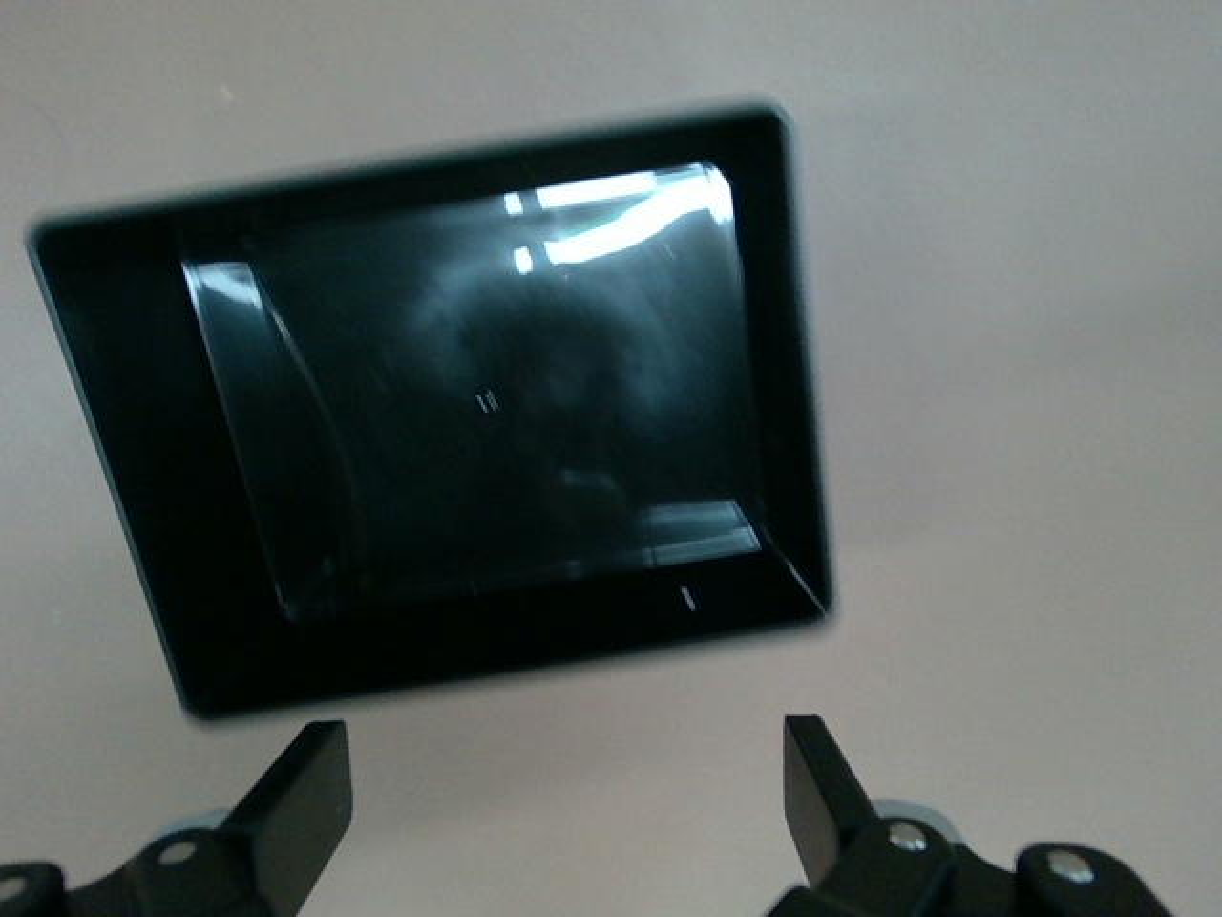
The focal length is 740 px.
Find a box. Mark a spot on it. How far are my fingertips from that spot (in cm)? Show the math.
Where the fingertips would meet: at (567, 730), depth ≈ 16.4 cm
Box: at (119, 449), depth ≈ 35.0 cm
Forward = object depth − fingertip depth = 35.0 − 16.4 = 18.6 cm
Right of the fingertips ≈ -22.7 cm
Down from the fingertips ≈ -6.5 cm
Distance = √(forward² + right² + down²) = √(18.6² + (-22.7)² + (-6.5)²) = 30.1 cm
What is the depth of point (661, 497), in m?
0.446
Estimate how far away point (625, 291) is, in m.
0.414
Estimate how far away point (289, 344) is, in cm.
41.8
